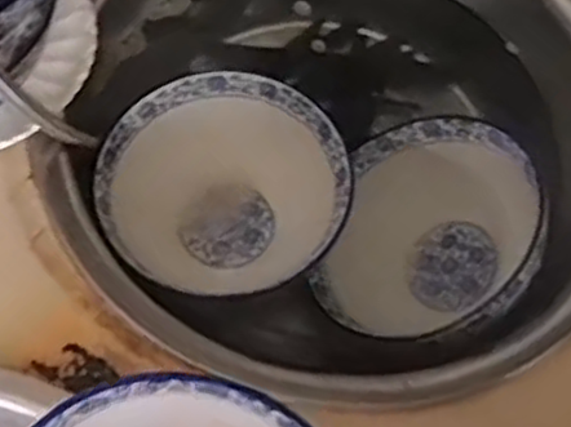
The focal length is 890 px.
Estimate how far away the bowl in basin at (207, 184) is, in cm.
74.0
